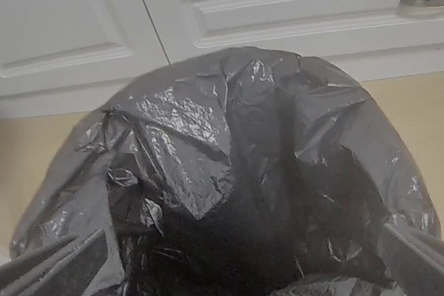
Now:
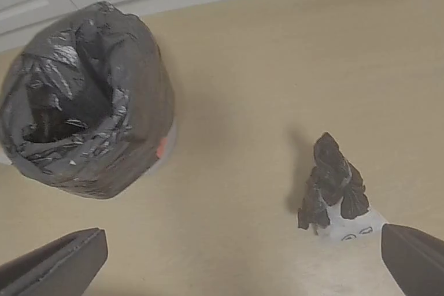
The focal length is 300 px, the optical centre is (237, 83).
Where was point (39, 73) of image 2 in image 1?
[134, 154]
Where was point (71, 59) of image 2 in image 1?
[212, 135]
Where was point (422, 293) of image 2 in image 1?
on the gripper
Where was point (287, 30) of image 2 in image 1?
out of view
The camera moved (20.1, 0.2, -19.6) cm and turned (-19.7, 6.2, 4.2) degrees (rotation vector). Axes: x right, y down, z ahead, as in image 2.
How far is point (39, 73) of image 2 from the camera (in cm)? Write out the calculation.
Match in image 1: (134, 154)
Lens distortion: too large to triangulate
Estimated depth ≈ 39.2 cm
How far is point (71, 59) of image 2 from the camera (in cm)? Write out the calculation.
Match in image 1: (212, 135)
Lens distortion: too large to triangulate
Estimated depth ≈ 39.9 cm
